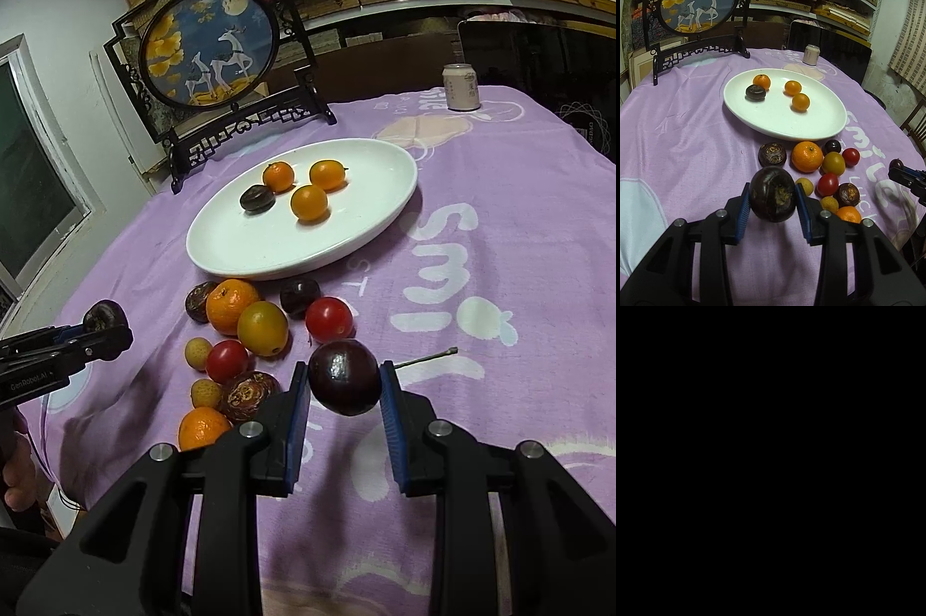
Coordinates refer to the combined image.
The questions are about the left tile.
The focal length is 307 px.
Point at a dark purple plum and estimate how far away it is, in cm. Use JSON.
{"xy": [345, 377], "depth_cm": 10.6}
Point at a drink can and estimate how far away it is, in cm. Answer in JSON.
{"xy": [461, 88], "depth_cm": 43.2}
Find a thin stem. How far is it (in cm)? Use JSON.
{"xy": [427, 358], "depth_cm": 17.6}
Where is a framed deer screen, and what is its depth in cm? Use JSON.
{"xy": [212, 53], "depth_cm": 44.5}
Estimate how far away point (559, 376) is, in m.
0.138
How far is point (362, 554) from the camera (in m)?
0.103
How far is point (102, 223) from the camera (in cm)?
107.4
